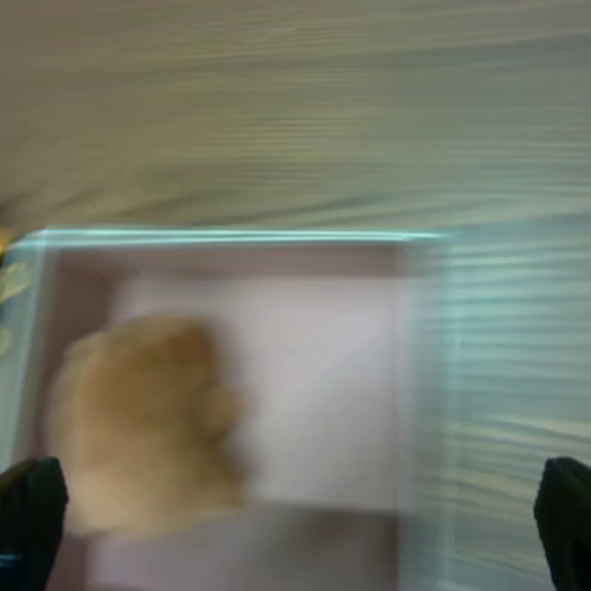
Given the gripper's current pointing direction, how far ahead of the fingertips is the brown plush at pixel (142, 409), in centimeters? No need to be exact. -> Estimated 15 cm.
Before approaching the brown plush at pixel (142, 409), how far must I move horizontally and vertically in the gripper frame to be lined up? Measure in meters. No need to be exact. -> Move the gripper 0.08 m left and 0.09 m down.
